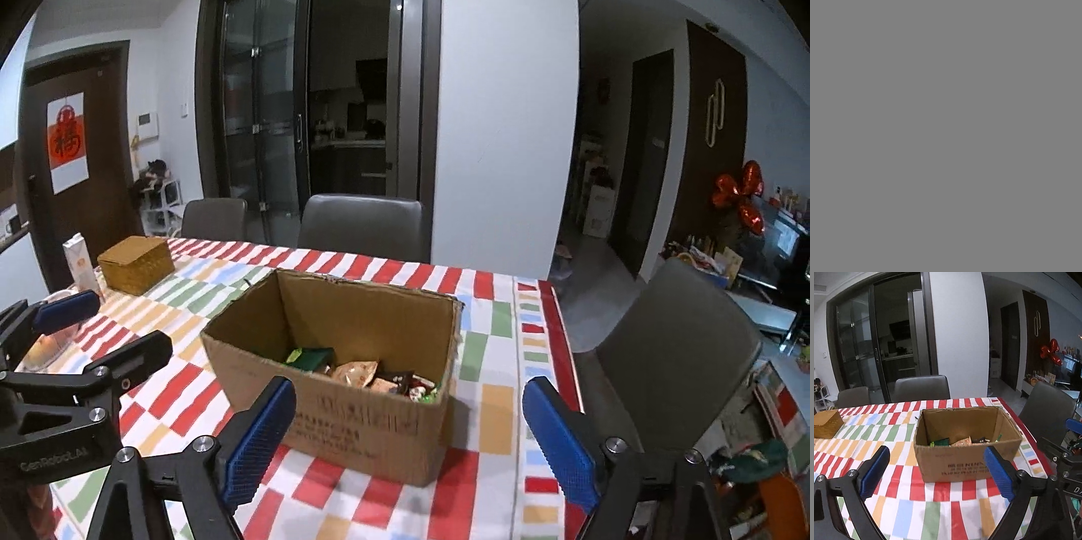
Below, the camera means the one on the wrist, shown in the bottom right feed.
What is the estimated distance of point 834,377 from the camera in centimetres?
131.5

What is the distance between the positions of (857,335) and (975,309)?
1.518 m

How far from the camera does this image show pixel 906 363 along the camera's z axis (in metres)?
3.227

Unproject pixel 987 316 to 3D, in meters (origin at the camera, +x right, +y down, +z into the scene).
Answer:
(0.459, -1.005, 1.114)

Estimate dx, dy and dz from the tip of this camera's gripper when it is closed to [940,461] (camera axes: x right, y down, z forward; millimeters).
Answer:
(-3, 76, 120)

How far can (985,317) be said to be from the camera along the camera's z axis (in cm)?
112.3

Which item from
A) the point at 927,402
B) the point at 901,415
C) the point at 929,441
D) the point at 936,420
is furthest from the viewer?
the point at 927,402

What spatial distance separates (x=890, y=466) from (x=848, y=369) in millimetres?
1837

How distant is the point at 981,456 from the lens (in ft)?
0.798

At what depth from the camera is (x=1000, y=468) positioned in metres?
0.084

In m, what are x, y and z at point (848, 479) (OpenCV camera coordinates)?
(-0.068, 0.050, 0.056)

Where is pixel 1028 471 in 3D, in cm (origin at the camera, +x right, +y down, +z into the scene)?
(25.9, 19.9, 30.3)

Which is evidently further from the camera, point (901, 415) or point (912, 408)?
point (912, 408)

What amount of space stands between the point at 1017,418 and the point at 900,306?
3781 millimetres

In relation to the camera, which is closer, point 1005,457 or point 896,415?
point 1005,457

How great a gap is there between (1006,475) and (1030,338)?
2718 mm

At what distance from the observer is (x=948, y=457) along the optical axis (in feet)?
0.794

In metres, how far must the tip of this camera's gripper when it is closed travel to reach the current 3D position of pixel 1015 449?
0.206

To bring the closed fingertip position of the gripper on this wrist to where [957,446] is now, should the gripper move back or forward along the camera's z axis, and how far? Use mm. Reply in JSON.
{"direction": "forward", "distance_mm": 99}

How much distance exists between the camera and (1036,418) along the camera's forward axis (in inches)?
27.98

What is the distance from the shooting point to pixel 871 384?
1581mm

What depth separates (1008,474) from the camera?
0.074 m

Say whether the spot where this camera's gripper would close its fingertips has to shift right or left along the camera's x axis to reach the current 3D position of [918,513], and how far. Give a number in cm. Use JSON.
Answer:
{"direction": "left", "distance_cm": 5.2}

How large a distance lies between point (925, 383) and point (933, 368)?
63.9cm

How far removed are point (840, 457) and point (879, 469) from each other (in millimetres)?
482

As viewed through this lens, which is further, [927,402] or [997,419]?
[927,402]

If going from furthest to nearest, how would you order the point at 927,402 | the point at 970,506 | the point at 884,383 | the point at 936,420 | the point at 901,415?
the point at 884,383 > the point at 927,402 > the point at 901,415 > the point at 936,420 > the point at 970,506
